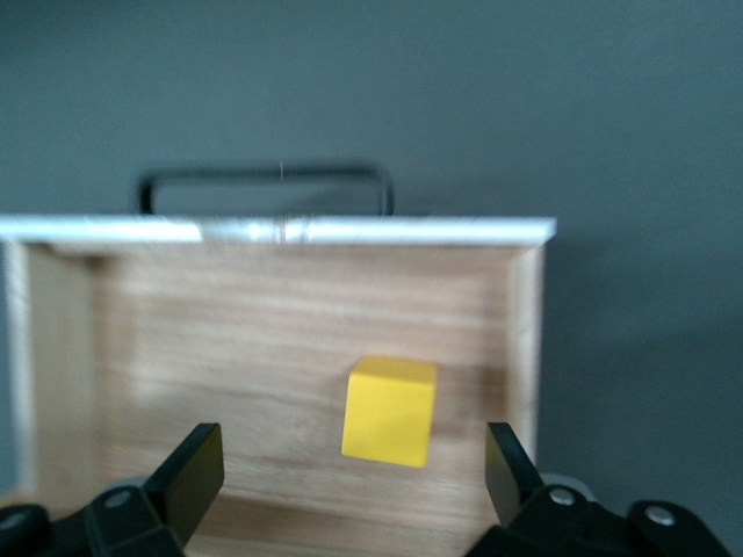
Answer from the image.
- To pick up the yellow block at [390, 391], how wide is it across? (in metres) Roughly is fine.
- 0.05m
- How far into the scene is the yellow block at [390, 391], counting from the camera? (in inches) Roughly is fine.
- 11in
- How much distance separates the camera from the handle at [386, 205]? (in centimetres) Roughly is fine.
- 39cm
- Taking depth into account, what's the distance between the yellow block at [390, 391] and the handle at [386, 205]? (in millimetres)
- 181mm
